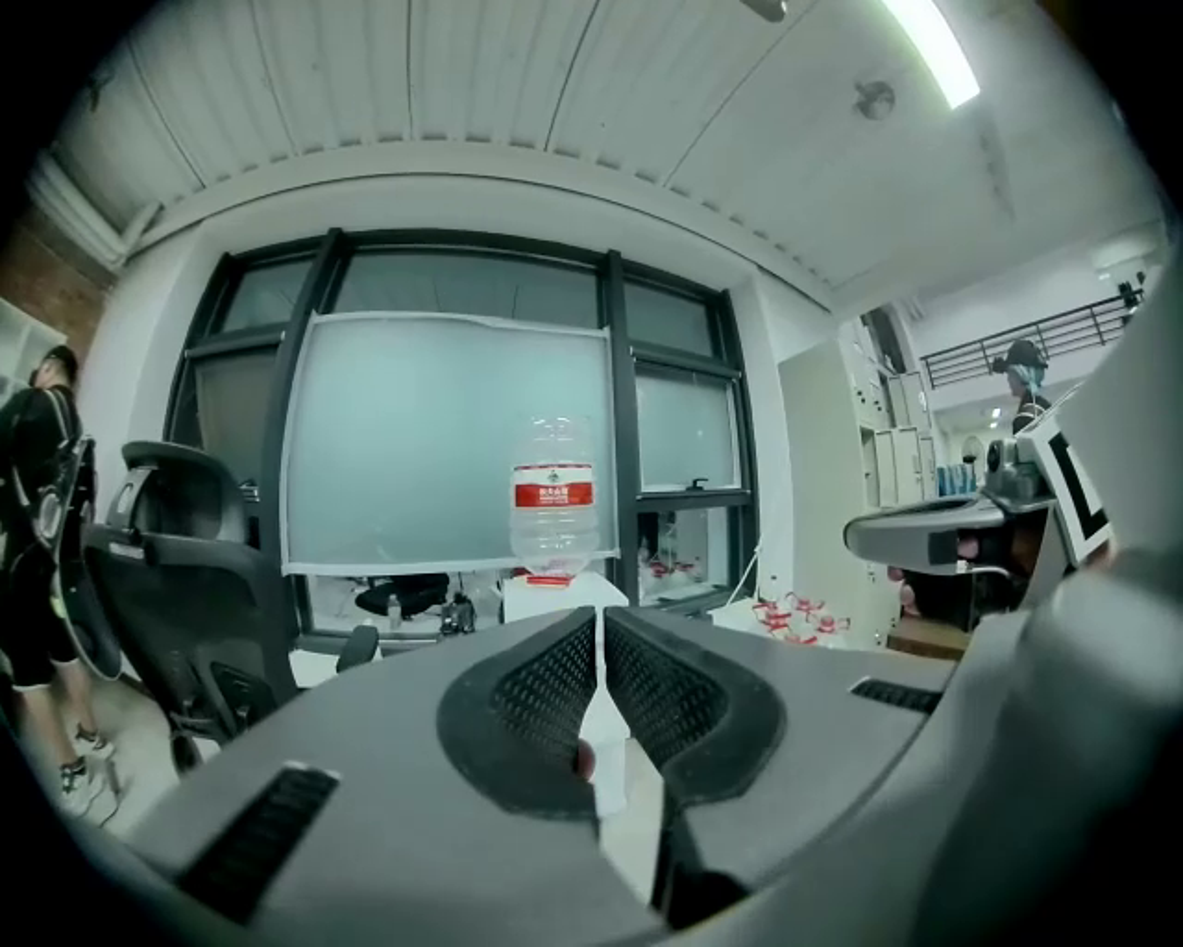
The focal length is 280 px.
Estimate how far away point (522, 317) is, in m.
1.350
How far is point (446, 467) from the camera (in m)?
1.133
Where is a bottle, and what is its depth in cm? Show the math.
Pixel: (551, 485)
Edge pixels: (554, 417), (554, 581)
Apparent size = 581 - 417 = 164 px
Actual size ≈ 41.0 cm
Depth = focal length · actual size / apparent size = 280 · 41.0 / 164 = 70.0 cm
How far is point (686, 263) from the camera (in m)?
1.529
